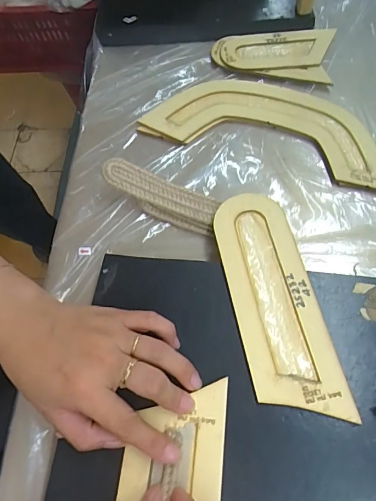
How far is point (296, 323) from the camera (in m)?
0.31
